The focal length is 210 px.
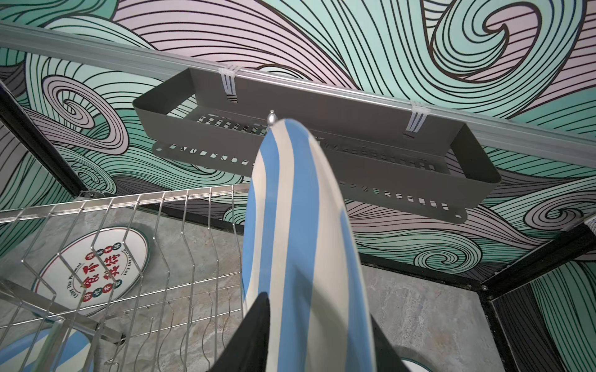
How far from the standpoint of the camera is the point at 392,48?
0.277m

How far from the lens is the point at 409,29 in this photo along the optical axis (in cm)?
26.1

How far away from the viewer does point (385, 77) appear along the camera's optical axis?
0.987 feet

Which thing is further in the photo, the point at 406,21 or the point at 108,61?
the point at 108,61

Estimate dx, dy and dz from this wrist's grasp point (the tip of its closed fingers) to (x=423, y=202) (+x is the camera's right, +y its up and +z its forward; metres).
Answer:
(0.130, 0.030, 0.137)

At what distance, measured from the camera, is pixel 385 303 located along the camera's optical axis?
1.597 ft

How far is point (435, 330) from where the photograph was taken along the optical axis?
0.459 m

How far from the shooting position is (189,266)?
0.498m

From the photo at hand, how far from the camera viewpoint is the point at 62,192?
0.600 metres

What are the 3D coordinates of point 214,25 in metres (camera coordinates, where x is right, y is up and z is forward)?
(-0.132, 0.211, 0.299)

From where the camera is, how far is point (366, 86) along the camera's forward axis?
1.031 ft

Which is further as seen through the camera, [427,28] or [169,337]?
[169,337]

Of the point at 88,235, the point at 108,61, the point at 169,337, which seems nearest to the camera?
the point at 108,61

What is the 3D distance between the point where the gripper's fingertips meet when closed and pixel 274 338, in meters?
0.037

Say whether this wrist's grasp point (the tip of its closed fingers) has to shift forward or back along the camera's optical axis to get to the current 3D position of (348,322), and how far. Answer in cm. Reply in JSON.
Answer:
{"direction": "back", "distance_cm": 3.5}

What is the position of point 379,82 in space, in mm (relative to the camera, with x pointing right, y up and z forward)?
(107, 137, 306)

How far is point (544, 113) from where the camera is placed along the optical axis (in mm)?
290

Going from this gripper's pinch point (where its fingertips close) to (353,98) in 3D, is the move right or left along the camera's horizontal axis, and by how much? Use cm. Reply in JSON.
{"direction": "right", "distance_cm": 6.6}

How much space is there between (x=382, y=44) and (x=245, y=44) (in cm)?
19.3

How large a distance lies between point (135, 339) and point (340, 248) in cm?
53.6

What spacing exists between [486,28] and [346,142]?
7.98 inches

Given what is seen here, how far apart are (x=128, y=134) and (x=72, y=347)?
390 millimetres

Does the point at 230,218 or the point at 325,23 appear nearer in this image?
the point at 325,23

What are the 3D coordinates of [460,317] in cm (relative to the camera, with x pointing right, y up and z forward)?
(35.4, -29.2, 48.3)

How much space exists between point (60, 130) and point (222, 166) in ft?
1.845

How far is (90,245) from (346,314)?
688 millimetres

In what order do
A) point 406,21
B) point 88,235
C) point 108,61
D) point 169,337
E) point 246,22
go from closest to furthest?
point 406,21, point 246,22, point 108,61, point 169,337, point 88,235
